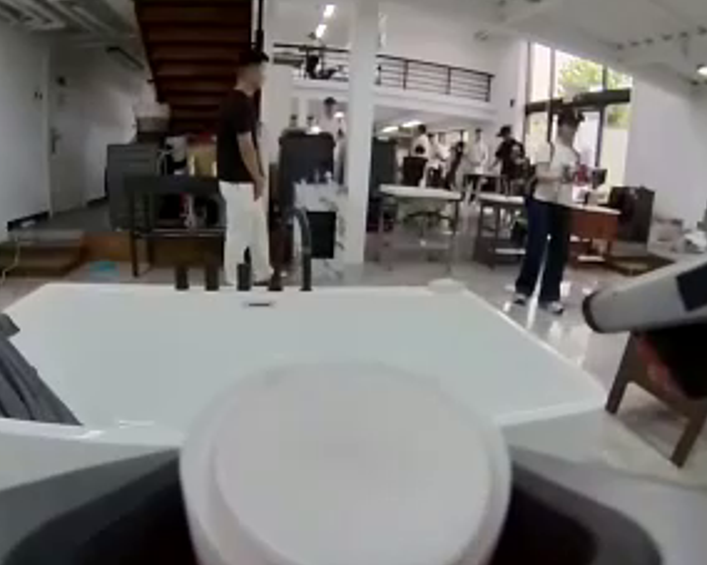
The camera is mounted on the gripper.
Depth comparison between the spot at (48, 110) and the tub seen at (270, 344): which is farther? spot at (48, 110)
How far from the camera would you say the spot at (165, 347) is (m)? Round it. 1.09
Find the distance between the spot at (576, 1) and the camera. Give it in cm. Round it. 299
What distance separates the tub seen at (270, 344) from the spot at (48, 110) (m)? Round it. 4.75
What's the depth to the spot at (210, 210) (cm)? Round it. 356
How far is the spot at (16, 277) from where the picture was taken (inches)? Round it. 99
